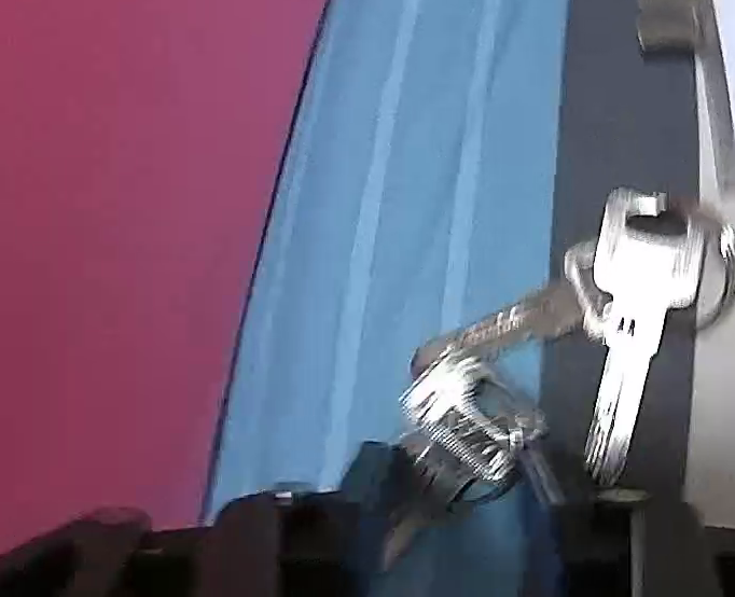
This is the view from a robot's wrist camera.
[request] I want to know how far the spot at pixel 94,174 is from the camera. (in centimeters) No need to be exact. Leave out the unit.
[reply] 15
[request] I'd like the distance from the camera to the spot at pixel 180,427. (in centimeters) No need to be exact. Leave out the unit.
[reply] 18
[request] If I'm looking through this camera, how far away is the spot at pixel 230,186, in centimeters? No need to be exact. Leave out the unit.
[reply] 19
[request] What's the straight distance from the spot at pixel 314,289 over to the spot at pixel 179,252, in centimeters? No need to be exact. Leave out the unit.
[reply] 3
[request] Is it more than 30 centimeters from the camera to the spot at pixel 138,18?
[reply] Nope.
[request] In this picture, how far from the camera is the spot at pixel 314,289, in centimeters? No need to be exact. Leave out the unit.
[reply] 19
[request] Measure the spot at pixel 230,186 to the spot at pixel 180,427, straight line. (in centimeters) No need to be exact. Leave out the unit.
[reply] 6
[request] If I'm looking through this camera, how far away is the spot at pixel 179,252, in centimeters? No need to be exact. Leave out the unit.
[reply] 18
